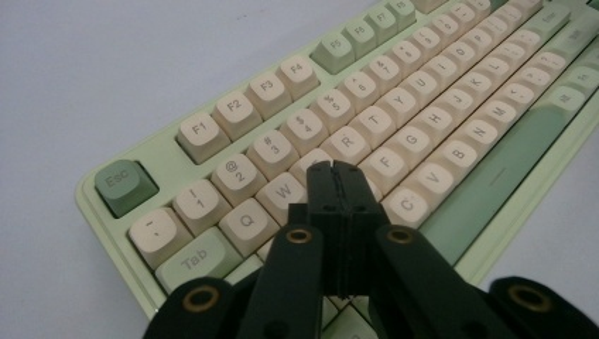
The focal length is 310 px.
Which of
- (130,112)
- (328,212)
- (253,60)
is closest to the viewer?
(328,212)

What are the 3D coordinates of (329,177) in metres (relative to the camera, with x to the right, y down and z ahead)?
(0.009, 0.002, 0.088)

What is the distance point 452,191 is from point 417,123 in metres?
0.036

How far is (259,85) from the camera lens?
14.7 centimetres

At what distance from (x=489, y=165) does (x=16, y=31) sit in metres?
0.331

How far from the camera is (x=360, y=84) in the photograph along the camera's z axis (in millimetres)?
154

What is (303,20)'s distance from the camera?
240 millimetres

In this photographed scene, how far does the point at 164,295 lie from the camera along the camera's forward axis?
0.110 meters

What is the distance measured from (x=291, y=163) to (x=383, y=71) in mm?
72

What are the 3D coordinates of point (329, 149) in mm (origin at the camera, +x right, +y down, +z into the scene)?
(14, -9, 138)

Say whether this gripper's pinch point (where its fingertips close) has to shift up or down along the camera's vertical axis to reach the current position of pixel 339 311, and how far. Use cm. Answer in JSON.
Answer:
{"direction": "down", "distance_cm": 3.8}

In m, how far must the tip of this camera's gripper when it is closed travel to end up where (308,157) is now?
0.026

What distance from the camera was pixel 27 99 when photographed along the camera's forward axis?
195mm

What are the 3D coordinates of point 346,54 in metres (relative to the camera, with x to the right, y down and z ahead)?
(0.025, -0.062, 0.164)

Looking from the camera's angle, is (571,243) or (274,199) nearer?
(274,199)

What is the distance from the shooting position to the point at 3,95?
0.645ft

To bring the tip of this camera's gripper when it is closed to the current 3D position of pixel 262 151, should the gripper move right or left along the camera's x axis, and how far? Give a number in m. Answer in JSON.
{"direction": "left", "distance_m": 0.026}

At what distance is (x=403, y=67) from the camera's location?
166 mm

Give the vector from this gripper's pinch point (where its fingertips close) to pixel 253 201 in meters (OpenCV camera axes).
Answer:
(-0.028, 0.005, 0.010)

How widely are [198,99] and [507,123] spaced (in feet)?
0.572

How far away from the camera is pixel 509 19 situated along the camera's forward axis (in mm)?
192

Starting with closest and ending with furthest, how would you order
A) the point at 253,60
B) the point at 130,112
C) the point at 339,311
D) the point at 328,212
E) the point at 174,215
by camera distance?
the point at 328,212
the point at 339,311
the point at 174,215
the point at 130,112
the point at 253,60

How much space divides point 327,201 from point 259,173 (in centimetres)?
5.8

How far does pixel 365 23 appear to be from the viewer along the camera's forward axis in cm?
17.4

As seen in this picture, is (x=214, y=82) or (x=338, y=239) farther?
(x=214, y=82)

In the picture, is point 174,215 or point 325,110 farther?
point 325,110
